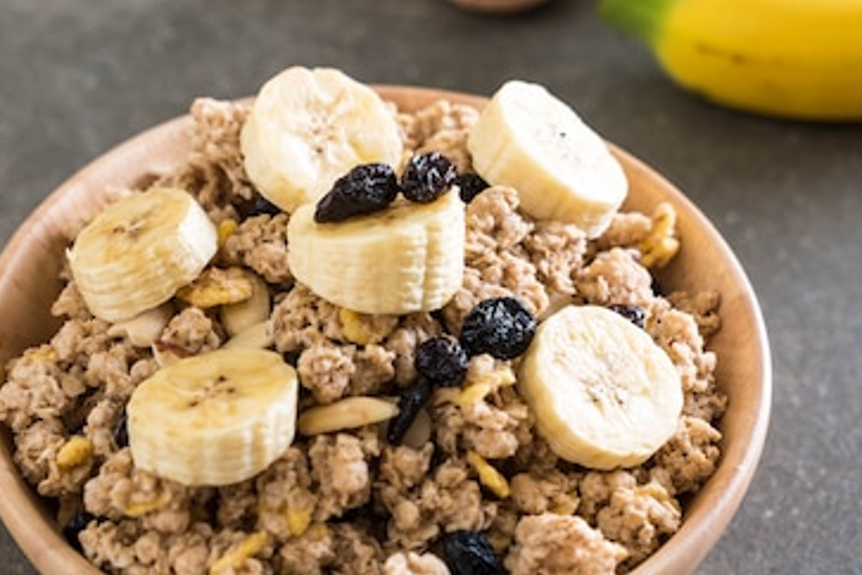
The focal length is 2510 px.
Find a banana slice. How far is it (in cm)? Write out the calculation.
Position in the image: (383, 255)
Opposite edges: (288, 260), (464, 248)
Size in pixels = √((464 - 288)² + (260 - 248)²) = 176 px
Actual size ≈ 3.1 cm
Distance from the camera = focal length · actual size / size in pixels = 2510 · 3.1 / 176 = 44.2 cm
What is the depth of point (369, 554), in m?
0.443
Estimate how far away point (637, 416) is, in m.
0.453
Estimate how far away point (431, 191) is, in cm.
44.8
